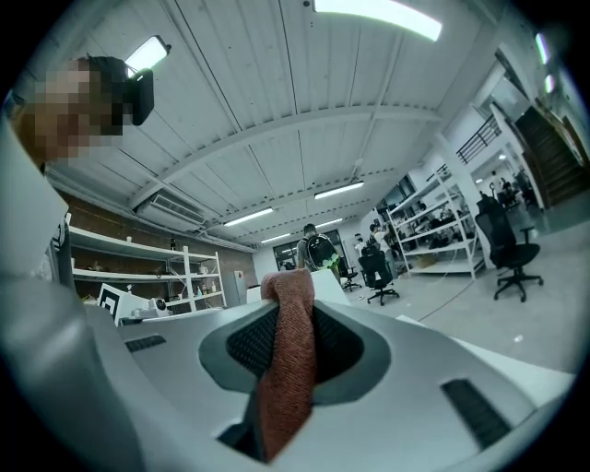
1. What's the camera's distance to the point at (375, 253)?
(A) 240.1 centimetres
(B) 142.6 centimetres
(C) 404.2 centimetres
(A) 240.1 centimetres
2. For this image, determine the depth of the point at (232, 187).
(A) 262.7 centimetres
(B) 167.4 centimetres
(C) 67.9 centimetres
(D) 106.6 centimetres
(A) 262.7 centimetres
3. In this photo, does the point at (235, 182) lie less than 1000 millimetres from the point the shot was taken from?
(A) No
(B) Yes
(A) No
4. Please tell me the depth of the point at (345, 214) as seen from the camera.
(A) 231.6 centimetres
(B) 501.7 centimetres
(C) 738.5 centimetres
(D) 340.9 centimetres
(B) 501.7 centimetres
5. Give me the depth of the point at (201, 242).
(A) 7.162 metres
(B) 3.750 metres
(B) 3.750 metres
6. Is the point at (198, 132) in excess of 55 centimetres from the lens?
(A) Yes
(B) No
(A) Yes
